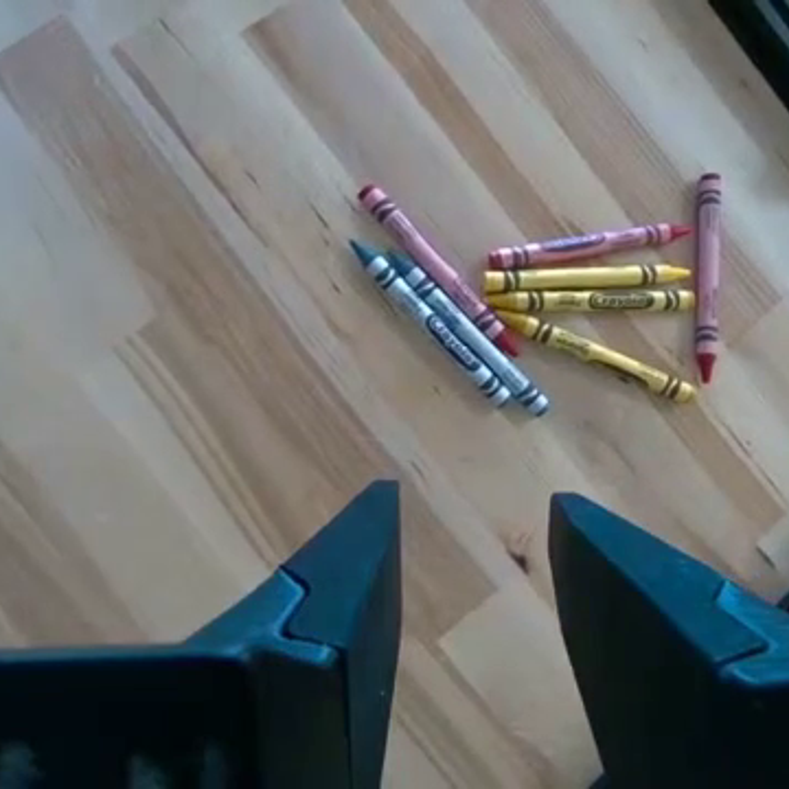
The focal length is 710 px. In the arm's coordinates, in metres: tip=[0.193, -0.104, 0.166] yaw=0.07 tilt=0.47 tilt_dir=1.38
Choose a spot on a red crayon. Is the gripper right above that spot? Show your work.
Red crayon: at (373, 196)
Going straight down, the gripper lands at: (396, 484)
Offset right in the image: about -0.011 m
Offset up in the image: about 0.115 m
Image right, in the arm's axes = (cos(yaw), sin(yaw)) = (cos(0.07), sin(0.07)) = (0.998, 0.070)
Image up, in the arm's axes = (-sin(yaw), cos(yaw)) = (-0.070, 0.998)
Move = offset right * image right + offset up * image up = -0.011 * (0.998, 0.070) + 0.115 * (-0.070, 0.998) = (-0.019, 0.114) m
Goal = tip + move = (0.193, -0.104) + (-0.019, 0.114) = (0.174, 0.010) m
Distance to move = sqrt((-0.019)^2 + 0.114^2) = 0.116 m
Lined up (within 0.02 m)? 0.116 >= 0.02, so no
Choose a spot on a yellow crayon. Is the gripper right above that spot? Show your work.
Yellow crayon: at (665, 384)
Going straight down, the gripper lands at: (396, 484)
Offset right in the image: about 0.114 m
Offset up in the image: about 0.041 m
Image right, in the arm's axes = (cos(yaw), sin(yaw)) = (cos(0.07), sin(0.07)) = (0.998, 0.070)
Image up, in the arm's axes = (-sin(yaw), cos(yaw)) = (-0.070, 0.998)
Move = offset right * image right + offset up * image up = 0.114 * (0.998, 0.070) + 0.041 * (-0.070, 0.998) = (0.111, 0.049) m
Goal = tip + move = (0.193, -0.104) + (0.111, 0.049) = (0.304, -0.055) m
Distance to move = sqrt(0.111^2 + 0.049^2) = 0.121 m
Lined up (within 0.02 m)? 0.121 >= 0.02, so no
